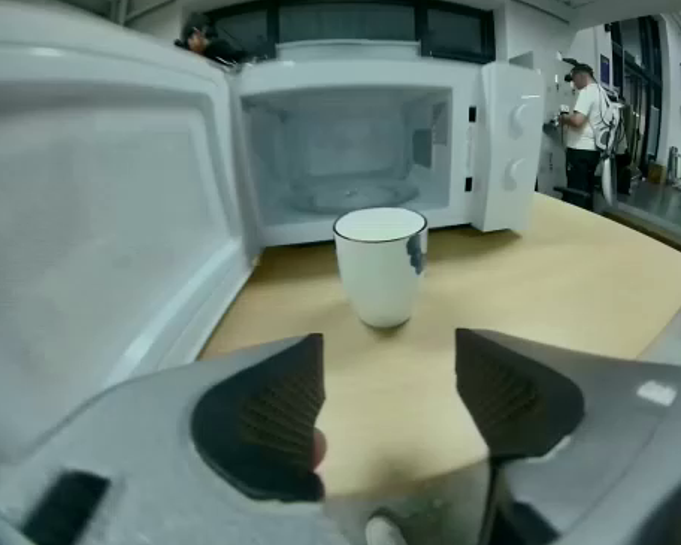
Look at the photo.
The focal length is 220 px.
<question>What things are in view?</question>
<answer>A white cup, an open white microwave, a light wooden-looking table, gripper jaws, and people in the background.</answer>
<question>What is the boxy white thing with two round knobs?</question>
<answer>A microwave</answer>
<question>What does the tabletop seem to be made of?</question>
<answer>It looks like light-coloured wood or a wood-look laminate.</answer>
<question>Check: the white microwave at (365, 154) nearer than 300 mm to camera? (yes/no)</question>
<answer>No.</answer>
